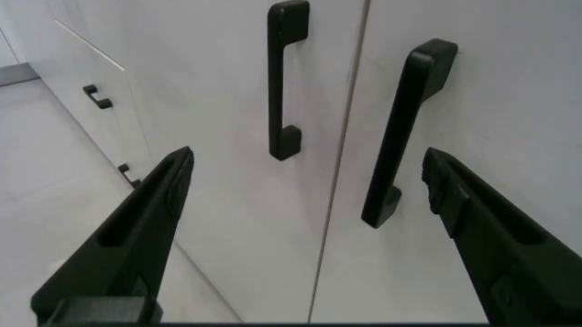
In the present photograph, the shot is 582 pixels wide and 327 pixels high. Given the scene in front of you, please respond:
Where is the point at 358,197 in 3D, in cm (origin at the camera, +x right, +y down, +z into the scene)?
(4.3, 2.2, 19.2)

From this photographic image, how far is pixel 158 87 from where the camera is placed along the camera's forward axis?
366mm

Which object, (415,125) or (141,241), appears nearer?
(141,241)

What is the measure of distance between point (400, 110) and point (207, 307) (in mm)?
714

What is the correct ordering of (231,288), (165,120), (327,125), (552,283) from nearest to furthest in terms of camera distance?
(552,283) < (327,125) < (165,120) < (231,288)

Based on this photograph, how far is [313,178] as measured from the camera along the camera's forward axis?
21.5 cm

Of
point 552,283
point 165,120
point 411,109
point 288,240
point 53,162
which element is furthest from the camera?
point 53,162

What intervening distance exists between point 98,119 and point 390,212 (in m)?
0.828

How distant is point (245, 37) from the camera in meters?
0.202

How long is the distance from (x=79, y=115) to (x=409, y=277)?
114.5cm

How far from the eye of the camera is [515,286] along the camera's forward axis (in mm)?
71

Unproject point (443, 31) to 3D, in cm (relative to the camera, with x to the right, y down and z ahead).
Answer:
(6.0, -5.2, 11.7)

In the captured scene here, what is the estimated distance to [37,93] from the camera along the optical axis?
4.755 ft

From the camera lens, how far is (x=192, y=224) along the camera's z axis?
52.7cm

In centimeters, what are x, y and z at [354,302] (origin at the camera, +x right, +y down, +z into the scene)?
(5.2, 11.6, 24.8)

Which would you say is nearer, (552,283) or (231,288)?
(552,283)

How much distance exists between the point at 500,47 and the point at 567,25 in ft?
0.057

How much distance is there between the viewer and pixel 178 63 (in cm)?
29.4

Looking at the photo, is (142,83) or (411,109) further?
(142,83)

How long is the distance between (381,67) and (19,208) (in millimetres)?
1207

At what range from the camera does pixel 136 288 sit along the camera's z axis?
0.074 m

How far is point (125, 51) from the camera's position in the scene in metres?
0.396

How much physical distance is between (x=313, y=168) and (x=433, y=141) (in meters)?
0.088
